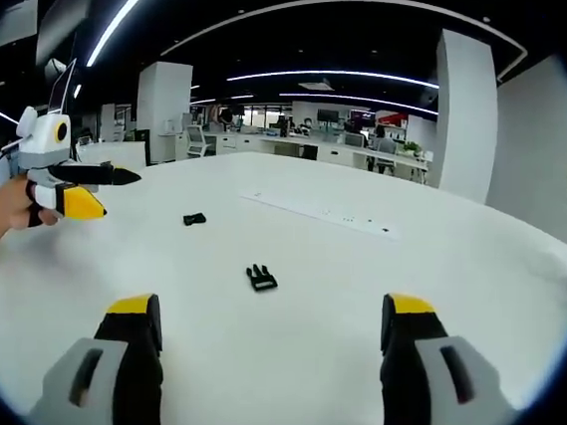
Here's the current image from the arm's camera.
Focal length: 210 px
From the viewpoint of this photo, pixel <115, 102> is 3.606 meters away.
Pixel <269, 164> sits 0.691 meters from the camera.
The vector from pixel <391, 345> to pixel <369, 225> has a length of 0.250 meters.
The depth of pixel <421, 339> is 0.058 meters.
